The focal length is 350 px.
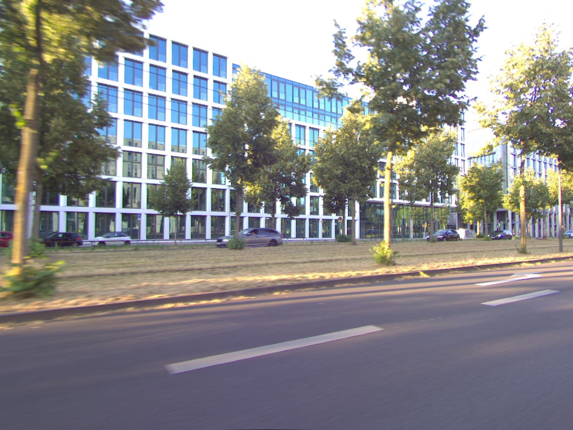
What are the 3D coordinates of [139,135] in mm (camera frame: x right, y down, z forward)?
(-17145, -8875, 40339)

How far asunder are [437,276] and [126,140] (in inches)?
1511

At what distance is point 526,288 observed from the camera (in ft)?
27.6

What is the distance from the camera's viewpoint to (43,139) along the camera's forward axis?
48.1ft

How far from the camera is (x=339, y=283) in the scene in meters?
8.50

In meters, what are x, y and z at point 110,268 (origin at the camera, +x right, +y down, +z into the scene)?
(-5.44, 1.58, 10.60)

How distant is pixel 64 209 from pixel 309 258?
105 ft

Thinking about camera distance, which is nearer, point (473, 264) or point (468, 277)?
point (468, 277)

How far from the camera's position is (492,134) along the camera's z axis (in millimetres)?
18208

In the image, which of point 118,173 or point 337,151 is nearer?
point 337,151

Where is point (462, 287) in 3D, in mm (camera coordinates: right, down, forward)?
(4036, 1618, 8324)

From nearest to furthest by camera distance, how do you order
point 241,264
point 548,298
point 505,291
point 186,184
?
1. point 548,298
2. point 505,291
3. point 241,264
4. point 186,184

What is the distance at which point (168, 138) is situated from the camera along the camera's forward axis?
138 ft

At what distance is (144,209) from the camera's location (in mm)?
40119

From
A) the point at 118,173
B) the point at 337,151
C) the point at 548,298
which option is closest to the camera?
the point at 548,298

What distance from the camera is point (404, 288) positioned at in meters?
8.01

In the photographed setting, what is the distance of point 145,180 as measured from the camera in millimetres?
40332

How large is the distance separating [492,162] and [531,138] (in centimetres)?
2164

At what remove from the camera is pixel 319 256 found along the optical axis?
14.9m

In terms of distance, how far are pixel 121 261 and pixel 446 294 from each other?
10799 mm

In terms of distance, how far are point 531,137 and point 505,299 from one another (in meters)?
13.7

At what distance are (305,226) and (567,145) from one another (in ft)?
129

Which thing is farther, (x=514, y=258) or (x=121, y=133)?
(x=121, y=133)
